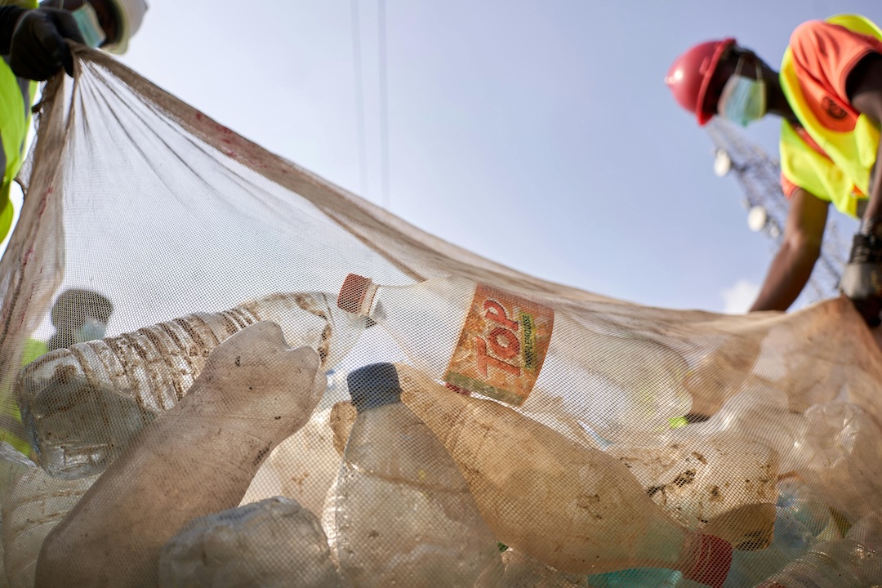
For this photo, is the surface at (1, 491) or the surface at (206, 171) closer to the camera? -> surface at (1, 491)
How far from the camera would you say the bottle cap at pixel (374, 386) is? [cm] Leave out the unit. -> 48.1
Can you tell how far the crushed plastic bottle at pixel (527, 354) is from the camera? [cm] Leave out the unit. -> 51.8
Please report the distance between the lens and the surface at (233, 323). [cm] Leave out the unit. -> 49.8
